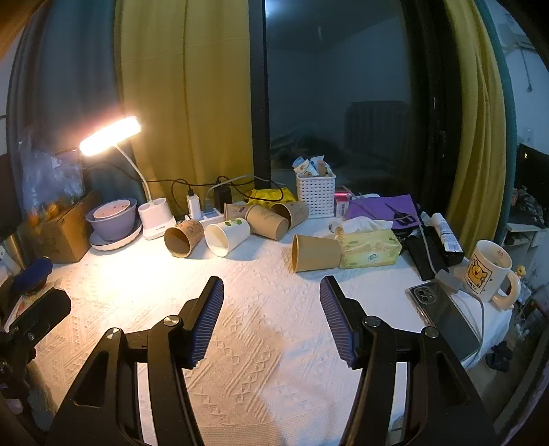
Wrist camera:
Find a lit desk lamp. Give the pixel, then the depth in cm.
column 109, row 136, 31.0 cm
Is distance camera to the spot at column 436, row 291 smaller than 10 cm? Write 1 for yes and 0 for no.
0
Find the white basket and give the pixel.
column 316, row 193
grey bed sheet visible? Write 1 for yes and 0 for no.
0
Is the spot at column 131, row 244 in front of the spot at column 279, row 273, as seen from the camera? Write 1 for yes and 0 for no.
0
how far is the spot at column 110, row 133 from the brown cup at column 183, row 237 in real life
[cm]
approximately 28.4 cm
